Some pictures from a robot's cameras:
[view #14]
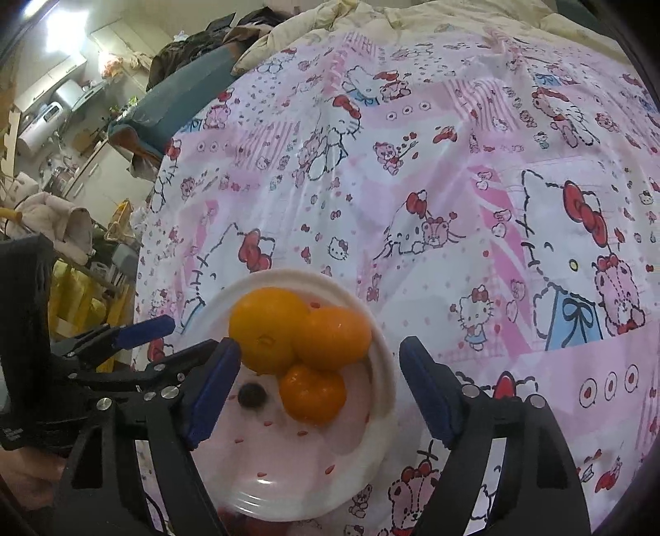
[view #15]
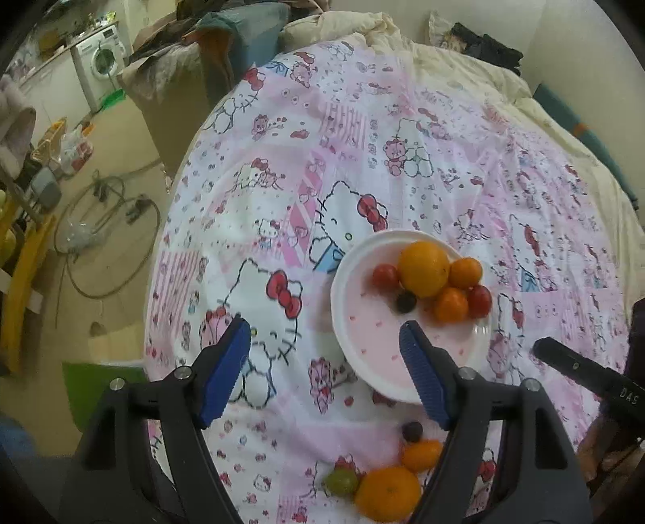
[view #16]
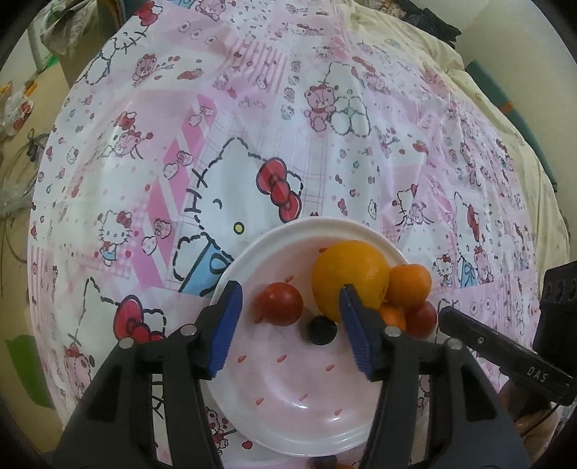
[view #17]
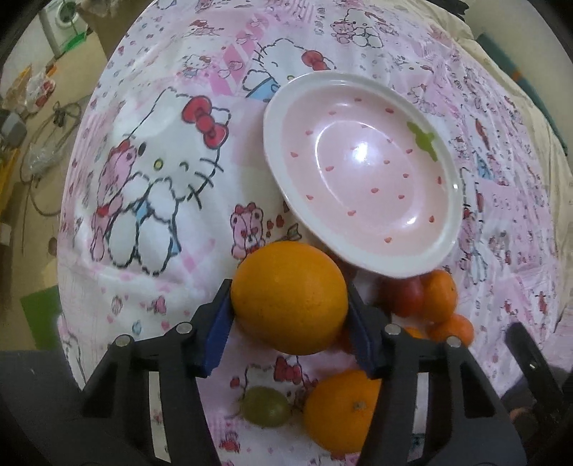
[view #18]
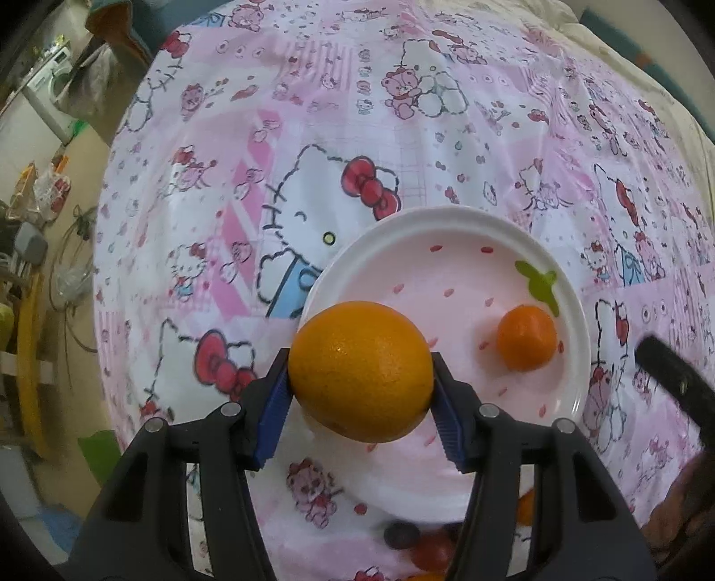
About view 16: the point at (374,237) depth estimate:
183 millimeters
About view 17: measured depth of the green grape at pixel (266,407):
97 millimeters
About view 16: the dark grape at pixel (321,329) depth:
152 millimeters
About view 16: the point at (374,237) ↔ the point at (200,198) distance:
145 millimeters
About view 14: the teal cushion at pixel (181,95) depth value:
359 millimeters
